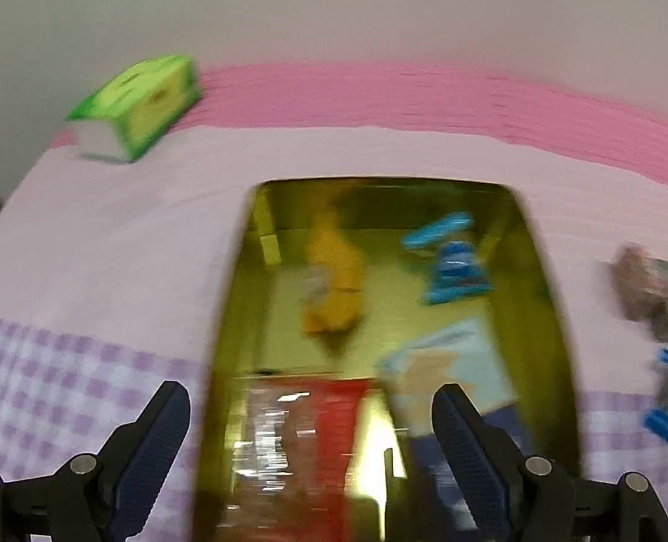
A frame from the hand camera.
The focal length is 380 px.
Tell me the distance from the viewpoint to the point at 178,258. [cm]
26.3 centimeters
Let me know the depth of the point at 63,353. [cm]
21.7 centimeters
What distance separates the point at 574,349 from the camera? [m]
0.209 meters
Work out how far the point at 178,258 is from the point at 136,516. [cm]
22.3 centimeters
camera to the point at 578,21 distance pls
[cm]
31.2 centimeters
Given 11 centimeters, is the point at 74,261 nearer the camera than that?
No
